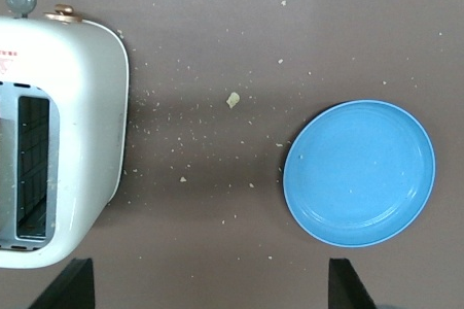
Query: After flipping this image so top swaps with bottom, is the toaster on the left or right?
Result: Left
Query: To move the toaster toward the middle of the image, do I slide it right or left?
Result: Right
